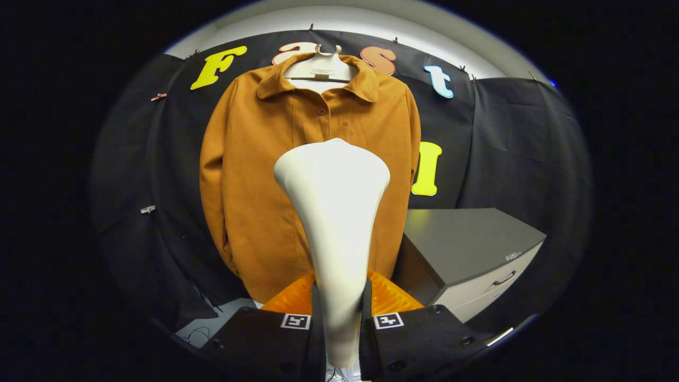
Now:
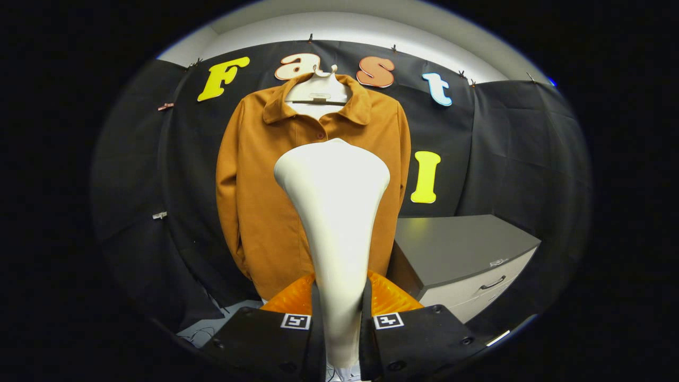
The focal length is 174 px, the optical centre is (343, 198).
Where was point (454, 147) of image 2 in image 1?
[455, 139]
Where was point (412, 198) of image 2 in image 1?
[413, 190]
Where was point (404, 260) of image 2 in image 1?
[416, 253]
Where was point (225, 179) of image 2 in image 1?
[209, 162]
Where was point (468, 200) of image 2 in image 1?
[468, 193]
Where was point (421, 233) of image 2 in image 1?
[431, 225]
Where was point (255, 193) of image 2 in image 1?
[243, 177]
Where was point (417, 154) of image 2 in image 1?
[418, 144]
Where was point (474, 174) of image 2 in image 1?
[474, 167]
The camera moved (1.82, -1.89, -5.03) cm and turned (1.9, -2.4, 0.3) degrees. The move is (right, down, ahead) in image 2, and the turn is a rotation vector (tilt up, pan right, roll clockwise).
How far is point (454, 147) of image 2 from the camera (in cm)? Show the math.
Same point in image 1: (455, 139)
Lens distortion: too large to triangulate
Estimated depth ~ 79.8 cm
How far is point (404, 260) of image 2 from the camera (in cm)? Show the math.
Same point in image 1: (416, 253)
Lens distortion: too large to triangulate
Estimated depth ~ 30.5 cm
